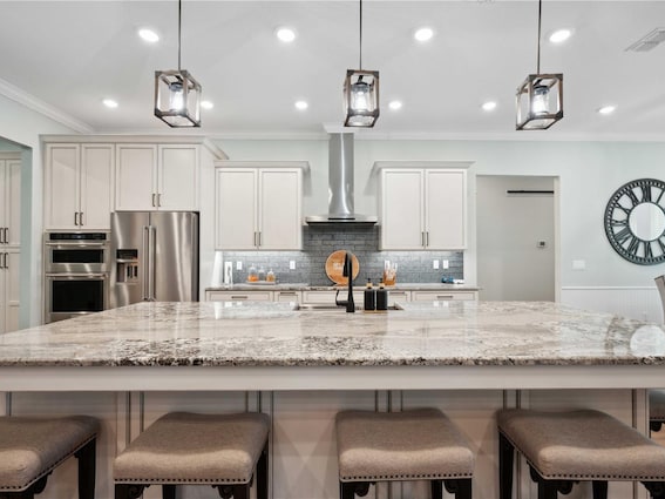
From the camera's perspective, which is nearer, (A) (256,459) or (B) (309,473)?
(A) (256,459)

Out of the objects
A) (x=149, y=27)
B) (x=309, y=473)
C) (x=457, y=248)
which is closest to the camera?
(x=309, y=473)

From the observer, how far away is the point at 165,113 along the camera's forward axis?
76.3 inches

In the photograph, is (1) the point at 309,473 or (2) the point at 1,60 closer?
(1) the point at 309,473

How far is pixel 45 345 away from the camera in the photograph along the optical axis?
1.39 metres

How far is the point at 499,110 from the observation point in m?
4.42

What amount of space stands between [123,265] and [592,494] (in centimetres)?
422

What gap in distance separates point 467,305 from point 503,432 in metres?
1.10

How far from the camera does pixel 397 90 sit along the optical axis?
3.89 meters

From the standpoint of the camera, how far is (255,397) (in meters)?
1.57

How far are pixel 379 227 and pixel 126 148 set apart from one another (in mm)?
3001

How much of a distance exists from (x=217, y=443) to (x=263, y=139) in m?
4.44

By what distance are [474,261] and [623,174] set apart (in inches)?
92.6

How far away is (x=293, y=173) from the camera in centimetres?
472

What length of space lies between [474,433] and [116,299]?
3819 millimetres

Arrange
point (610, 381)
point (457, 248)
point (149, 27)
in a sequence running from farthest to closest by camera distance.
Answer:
point (457, 248)
point (149, 27)
point (610, 381)

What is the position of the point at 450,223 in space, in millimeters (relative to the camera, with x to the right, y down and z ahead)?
(1396, -304, 4724)

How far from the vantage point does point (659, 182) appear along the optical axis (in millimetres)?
5272

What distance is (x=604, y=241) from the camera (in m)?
5.25

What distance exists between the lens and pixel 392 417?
141 cm

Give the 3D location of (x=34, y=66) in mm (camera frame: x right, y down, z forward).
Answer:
(-2496, -1534, 3397)

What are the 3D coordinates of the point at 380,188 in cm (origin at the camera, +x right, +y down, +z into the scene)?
(57, -73, 480)

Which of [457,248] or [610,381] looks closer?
[610,381]
